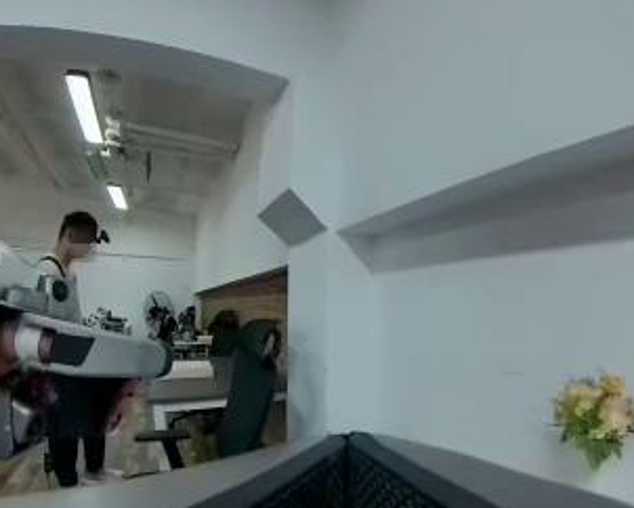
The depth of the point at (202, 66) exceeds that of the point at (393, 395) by 0.19 meters.
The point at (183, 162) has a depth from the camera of 4.23 meters.
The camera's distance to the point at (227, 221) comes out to 3.43 meters.
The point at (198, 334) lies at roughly 3.90 meters from the camera.
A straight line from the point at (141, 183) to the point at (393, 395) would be 4.58 meters long.
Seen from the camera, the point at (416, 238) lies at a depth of 1.00 meters.
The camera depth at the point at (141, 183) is 4.33 meters.
